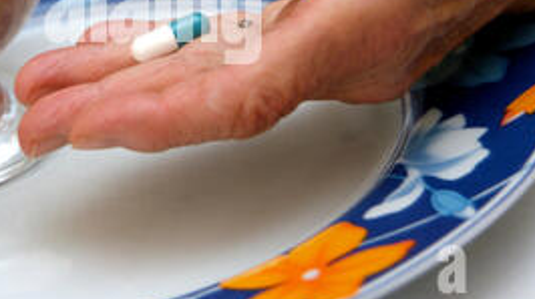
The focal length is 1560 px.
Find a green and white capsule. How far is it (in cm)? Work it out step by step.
Pixel: (169, 37)
Edge pixels: (131, 55), (208, 19)
Apparent size = √((208 − 131)² + (55 − 19)²) = 85 px
Real size ≈ 1.9 cm
Distance from the camera = focal length × real size / apparent size = 1560 × 1.9 / 85 = 34.9 cm
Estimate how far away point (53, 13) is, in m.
0.433
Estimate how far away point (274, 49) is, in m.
0.323
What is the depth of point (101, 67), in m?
0.360
